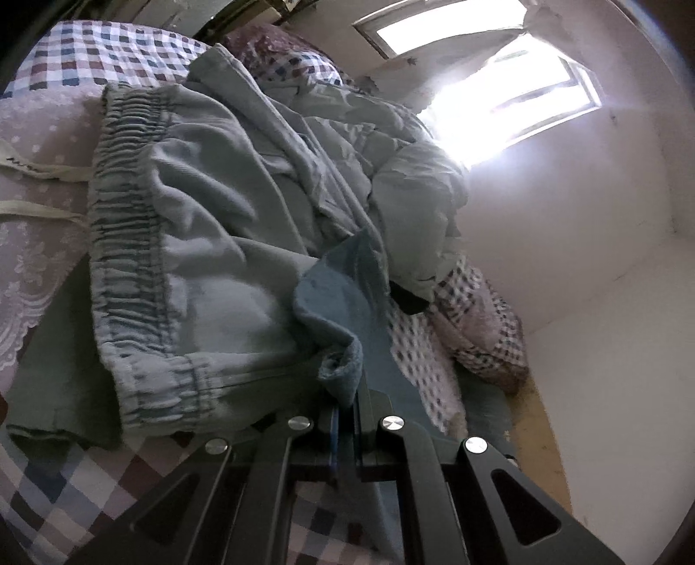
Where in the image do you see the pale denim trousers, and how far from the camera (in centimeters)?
[209,244], 16.4 centimeters

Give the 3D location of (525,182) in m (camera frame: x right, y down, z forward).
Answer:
(0.934, -0.602, 1.027)

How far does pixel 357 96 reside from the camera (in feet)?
1.856

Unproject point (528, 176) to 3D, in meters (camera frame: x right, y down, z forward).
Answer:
(0.952, -0.635, 1.004)

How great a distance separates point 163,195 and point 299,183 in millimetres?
195

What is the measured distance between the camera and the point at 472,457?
5.7 centimetres

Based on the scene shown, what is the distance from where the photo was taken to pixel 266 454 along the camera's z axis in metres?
0.062

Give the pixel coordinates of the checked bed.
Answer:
(65, 478)

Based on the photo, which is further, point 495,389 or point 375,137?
point 495,389

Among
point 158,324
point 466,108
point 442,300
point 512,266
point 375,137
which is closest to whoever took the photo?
point 158,324

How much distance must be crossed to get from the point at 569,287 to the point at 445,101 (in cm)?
131.8

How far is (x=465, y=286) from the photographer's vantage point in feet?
2.931

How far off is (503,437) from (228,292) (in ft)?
3.754

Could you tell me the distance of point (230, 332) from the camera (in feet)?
0.585

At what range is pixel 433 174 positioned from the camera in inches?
19.73

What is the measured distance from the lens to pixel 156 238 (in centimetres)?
12.7

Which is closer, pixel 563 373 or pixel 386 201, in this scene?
pixel 386 201

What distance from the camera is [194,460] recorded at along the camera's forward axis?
56 mm

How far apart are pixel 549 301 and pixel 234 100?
1819 mm
